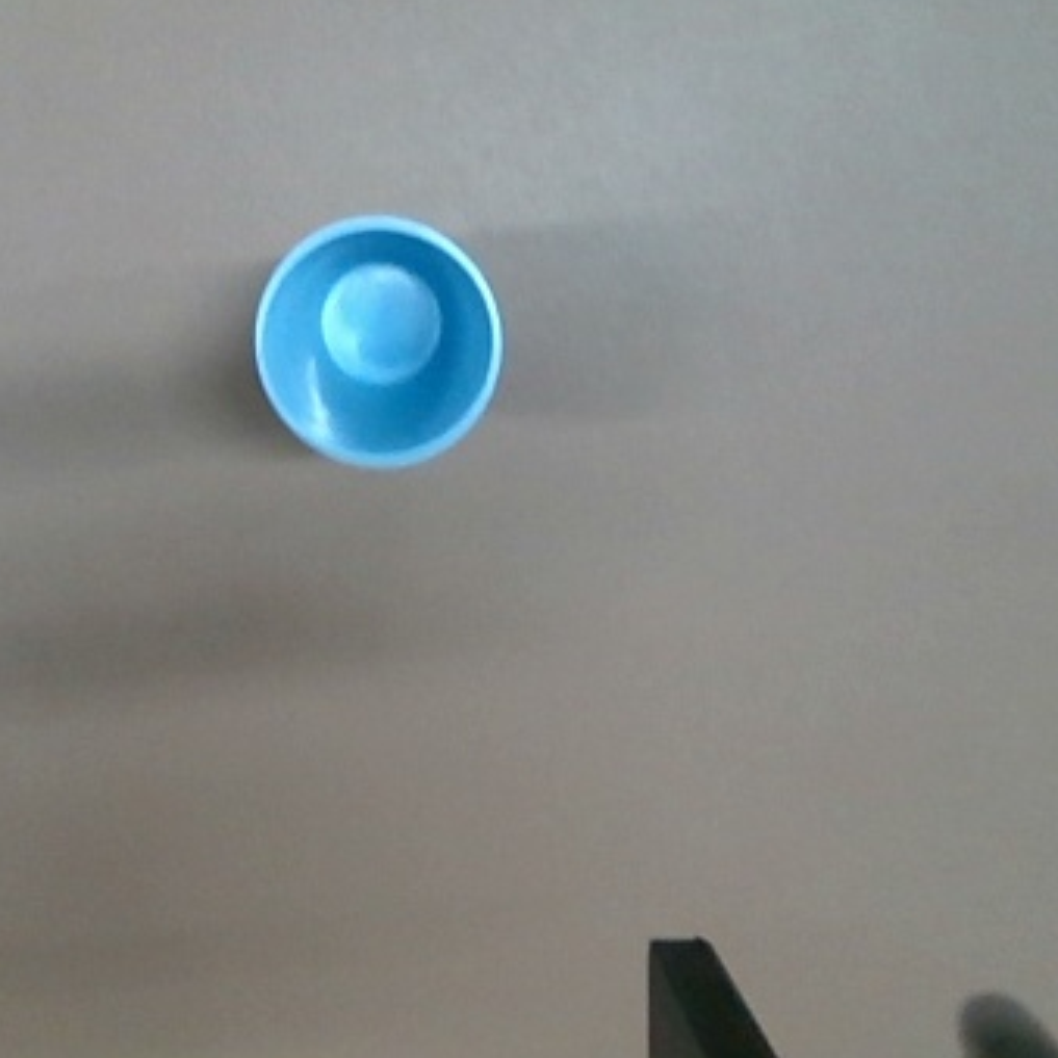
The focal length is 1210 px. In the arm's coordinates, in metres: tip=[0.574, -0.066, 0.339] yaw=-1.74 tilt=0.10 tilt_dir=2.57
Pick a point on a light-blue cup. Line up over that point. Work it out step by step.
Light-blue cup: pixel (379, 316)
Spot straight below the gripper: (375, 483)
Error right in the image ≈ 0.002 m
Error up in the image ≈ 0.069 m
Image right, in the arm's axes = (cos(yaw), sin(yaw)) = (cos(-1.74), sin(-1.74)) = (-0.168, -0.986)
Image up, in the arm's axes = (-sin(yaw), cos(yaw)) = (0.986, -0.168)
Move = error right × image right + error up × image up = 0.002 × (-0.168, -0.986) + 0.069 × (0.986, -0.168) = (0.068, -0.014) m
Goal = tip + move = (0.574, -0.066) + (0.068, -0.014) = (0.642, -0.080) m
Length of the move = √(0.068² + (-0.014)²) = 0.069 m
Lined up already (within 0.02 m)? 0.069 ≥ 0.02, so no
